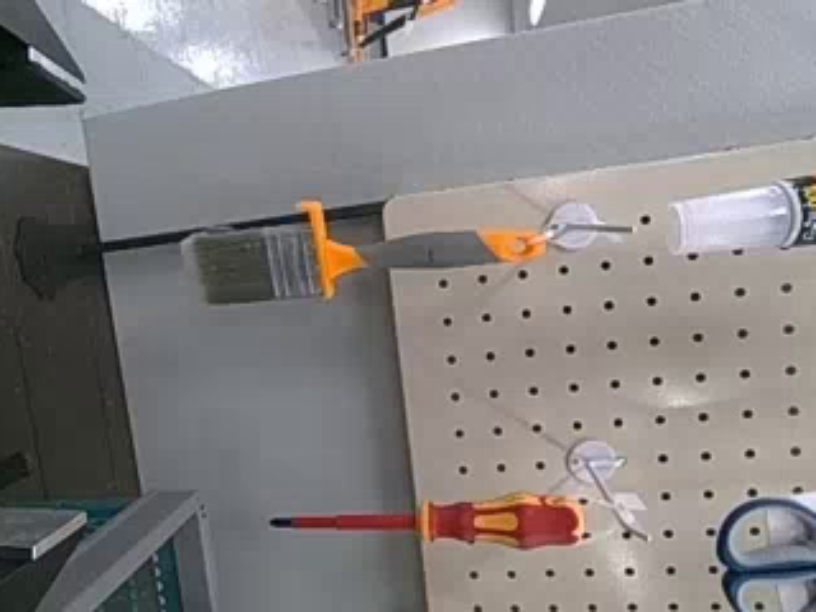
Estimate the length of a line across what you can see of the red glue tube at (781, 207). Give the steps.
True size ≈ 3.4 cm
Endpoints: (779, 183), (785, 246)
Size in the image = √((785 − 779)² + (246 − 183)²) = 63 px
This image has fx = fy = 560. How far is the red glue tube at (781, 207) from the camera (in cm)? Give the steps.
Depth = focal length × true size ÷ size in the image = 560 × 3.4 ÷ 63 = 30.2 cm
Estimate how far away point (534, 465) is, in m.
0.418
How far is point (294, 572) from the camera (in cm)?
49.6
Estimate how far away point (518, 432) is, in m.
0.418
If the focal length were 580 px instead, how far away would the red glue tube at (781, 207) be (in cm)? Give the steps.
Depth = focal length × true size ÷ size in the image = 580 × 3.4 ÷ 63 = 31.3 cm
